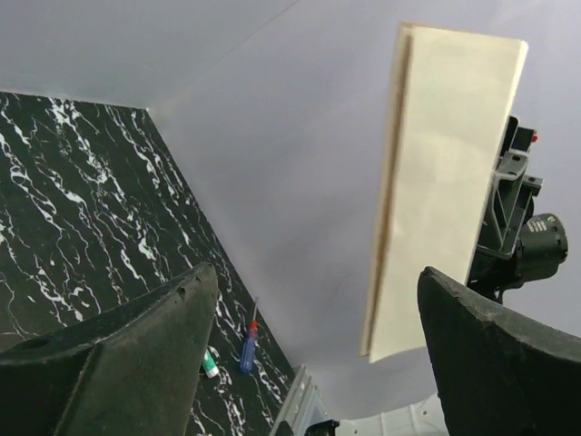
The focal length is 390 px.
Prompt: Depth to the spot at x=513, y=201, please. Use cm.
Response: 32.7 cm

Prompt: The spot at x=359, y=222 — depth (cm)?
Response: 87.2 cm

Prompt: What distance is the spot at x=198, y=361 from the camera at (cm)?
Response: 12.9 cm

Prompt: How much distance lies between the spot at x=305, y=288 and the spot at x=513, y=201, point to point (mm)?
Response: 652 mm

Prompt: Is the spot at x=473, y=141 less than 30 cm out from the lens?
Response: yes

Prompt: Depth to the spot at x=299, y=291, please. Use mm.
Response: 939 mm

